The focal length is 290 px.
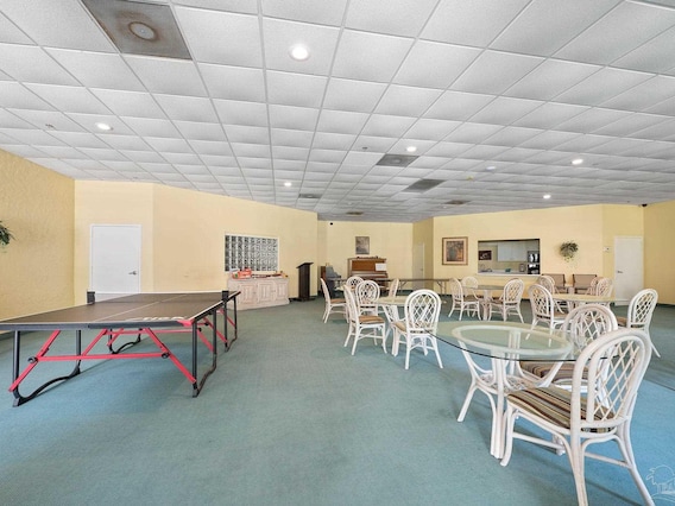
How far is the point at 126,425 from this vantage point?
221cm

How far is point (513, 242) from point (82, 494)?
1173cm

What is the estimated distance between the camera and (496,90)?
303cm

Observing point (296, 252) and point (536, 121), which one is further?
point (296, 252)

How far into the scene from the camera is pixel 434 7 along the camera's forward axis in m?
2.04

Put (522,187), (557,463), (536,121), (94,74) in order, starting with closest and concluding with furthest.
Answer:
(557,463) < (94,74) < (536,121) < (522,187)

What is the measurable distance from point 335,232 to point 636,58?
10.0m

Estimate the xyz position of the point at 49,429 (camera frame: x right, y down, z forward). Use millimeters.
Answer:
(-2189, 1338, 2158)

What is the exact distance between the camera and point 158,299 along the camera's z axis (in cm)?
393

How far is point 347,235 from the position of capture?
40.0 ft

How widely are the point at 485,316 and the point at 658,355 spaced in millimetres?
2591

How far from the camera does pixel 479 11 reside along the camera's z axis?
2.06 metres

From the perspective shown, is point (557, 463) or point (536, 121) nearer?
point (557, 463)

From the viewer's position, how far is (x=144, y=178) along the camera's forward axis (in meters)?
6.03

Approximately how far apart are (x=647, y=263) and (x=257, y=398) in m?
11.7

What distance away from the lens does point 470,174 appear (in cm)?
586

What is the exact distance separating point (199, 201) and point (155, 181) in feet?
3.56

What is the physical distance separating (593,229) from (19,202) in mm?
13771

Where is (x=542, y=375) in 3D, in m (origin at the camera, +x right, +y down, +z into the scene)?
(1.47, 0.89, 2.12)

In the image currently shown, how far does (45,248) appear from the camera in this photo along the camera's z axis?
5339mm

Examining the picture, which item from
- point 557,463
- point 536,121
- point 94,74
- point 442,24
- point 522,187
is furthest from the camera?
point 522,187

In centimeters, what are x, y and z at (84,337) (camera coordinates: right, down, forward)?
(-425, 142, 479)

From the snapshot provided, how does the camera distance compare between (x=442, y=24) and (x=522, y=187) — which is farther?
(x=522, y=187)
